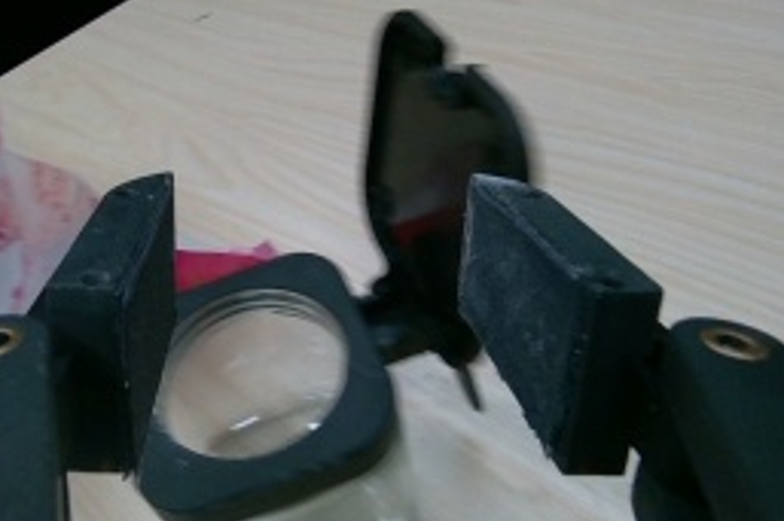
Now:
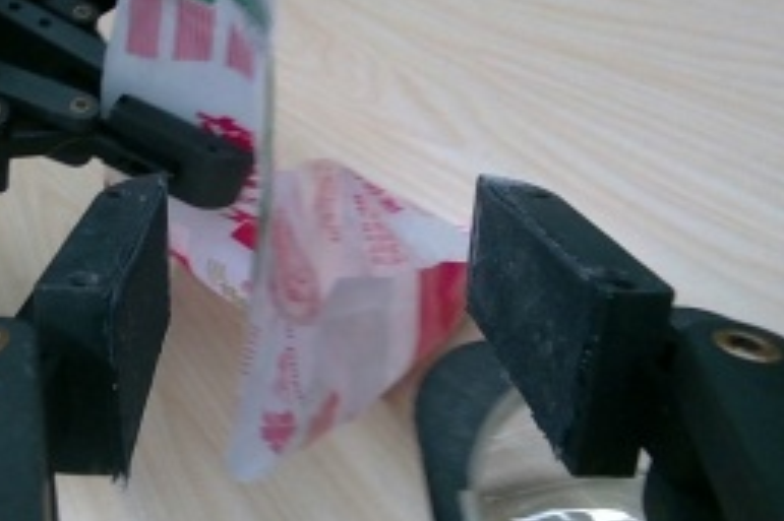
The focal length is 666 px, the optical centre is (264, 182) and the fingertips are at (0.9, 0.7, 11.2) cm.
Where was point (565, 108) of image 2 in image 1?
[308, 151]
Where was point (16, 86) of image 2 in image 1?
out of view
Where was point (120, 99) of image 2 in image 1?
out of view
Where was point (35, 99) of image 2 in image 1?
out of view
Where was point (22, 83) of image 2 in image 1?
out of view
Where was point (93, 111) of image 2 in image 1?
out of view
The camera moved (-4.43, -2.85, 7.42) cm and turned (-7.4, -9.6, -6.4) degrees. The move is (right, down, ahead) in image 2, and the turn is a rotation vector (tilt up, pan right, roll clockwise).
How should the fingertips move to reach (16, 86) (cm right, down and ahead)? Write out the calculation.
In image 1: out of view, so can't triangulate
Depth by eye: about 17.1 cm
Right of the camera = (x - centre x) * depth / focal length = (16 - 264) * 17.1 / 666 = -6.4 cm
Down from the camera = (y - centre y) * depth / focal length = (86 - 182) * 17.1 / 666 = -2.5 cm
From the fingertips = (right, down, depth) - fingertips = (-6.4, -2.5, 17.1) - (0.9, 0.7, 11.2) = (-7.3, -3.2, 5.9) cm
Between the fingers? no
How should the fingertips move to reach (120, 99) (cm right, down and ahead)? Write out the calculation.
In image 1: out of view, so can't triangulate
Depth by eye: about 17.8 cm
Right of the camera = (x - centre x) * depth / focal length = (120 - 264) * 17.8 / 666 = -3.8 cm
Down from the camera = (y - centre y) * depth / focal length = (99 - 182) * 17.8 / 666 = -2.2 cm
From the fingertips = (right, down, depth) - fingertips = (-3.8, -2.2, 17.8) - (0.9, 0.7, 11.2) = (-4.7, -2.9, 6.6) cm
Between the fingers? no
